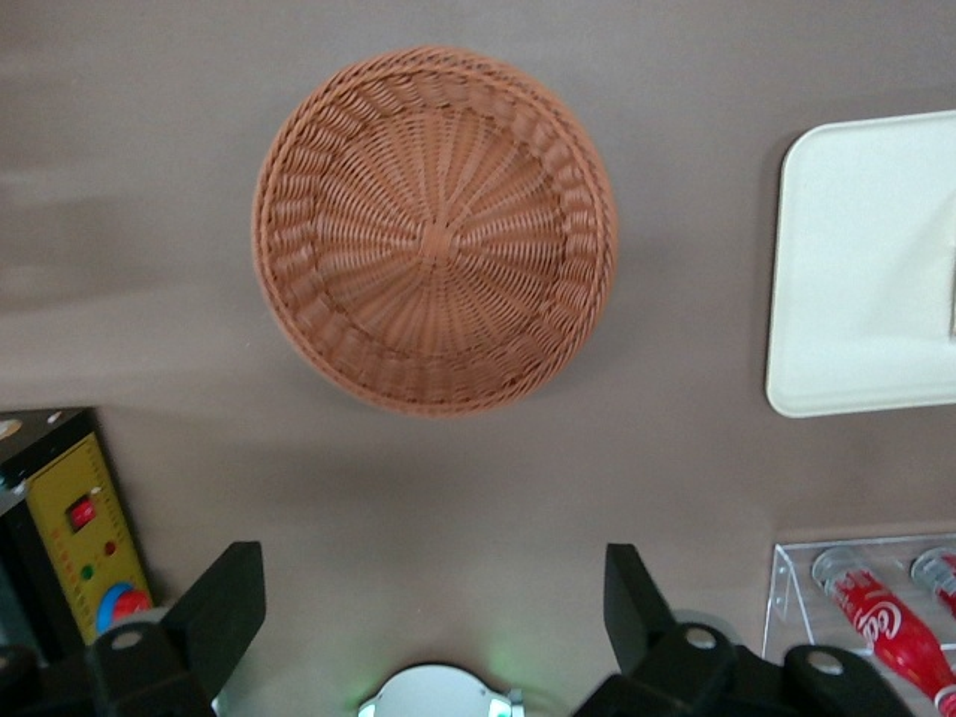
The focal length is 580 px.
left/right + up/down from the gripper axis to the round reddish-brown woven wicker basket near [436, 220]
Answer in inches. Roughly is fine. 1 to the left, 5 up
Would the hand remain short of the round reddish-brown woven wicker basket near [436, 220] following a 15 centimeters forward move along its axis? Yes.
